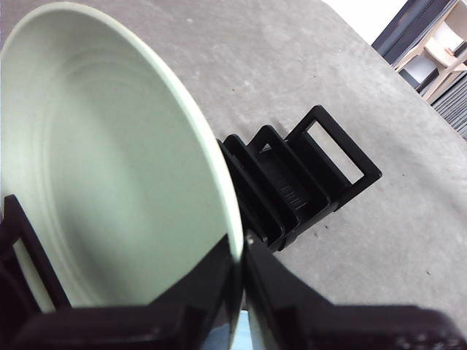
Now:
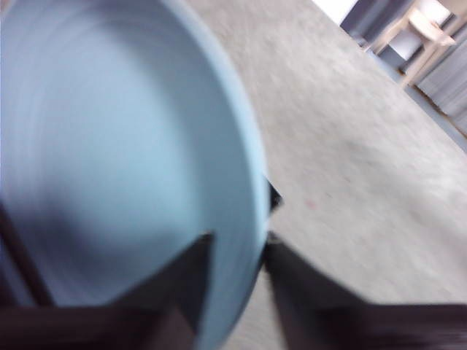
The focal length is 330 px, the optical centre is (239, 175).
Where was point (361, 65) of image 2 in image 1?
[401, 88]
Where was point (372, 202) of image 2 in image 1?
[422, 192]
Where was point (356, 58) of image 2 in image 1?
[396, 82]
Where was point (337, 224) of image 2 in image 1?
[400, 204]
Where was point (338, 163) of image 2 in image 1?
[395, 162]
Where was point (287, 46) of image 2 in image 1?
[345, 71]
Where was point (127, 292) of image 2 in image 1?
on the gripper
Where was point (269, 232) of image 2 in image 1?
on the gripper
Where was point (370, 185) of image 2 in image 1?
[419, 180]
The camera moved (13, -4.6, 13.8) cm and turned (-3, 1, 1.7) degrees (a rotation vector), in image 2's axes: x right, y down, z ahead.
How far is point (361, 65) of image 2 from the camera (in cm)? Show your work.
Match in image 1: (401, 88)
Lens distortion: small
Corrected for the turn = (401, 88) rotated by (3, -1, -1.7) degrees = (393, 65)
Shift in x = 393 − 361 = 32 px
Pixels from centre = 393 − 239 = 154 px
Depth = (focal length × move right − pixels from centre × move ahead) ÷ shift = (330 × 13 − 154 × 13.8) ÷ 32 = (4290 − 2125.2) ÷ 32 = 2164.8 ÷ 32 = 67.7 cm
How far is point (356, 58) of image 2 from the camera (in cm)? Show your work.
Match in image 1: (396, 82)
Lens distortion: small
Corrected for the turn = (396, 82) rotated by (3, -1, -1.7) degrees = (388, 59)
Shift in x = 388 − 356 = 32 px
Pixels from centre = 388 − 239 = 149 px
Depth = (focal length × move right − pixels from centre × move ahead) ÷ shift = (330 × 13 − 149 × 13.8) ÷ 32 = (4290 − 2056.2) ÷ 32 = 2233.8 ÷ 32 = 69.8 cm
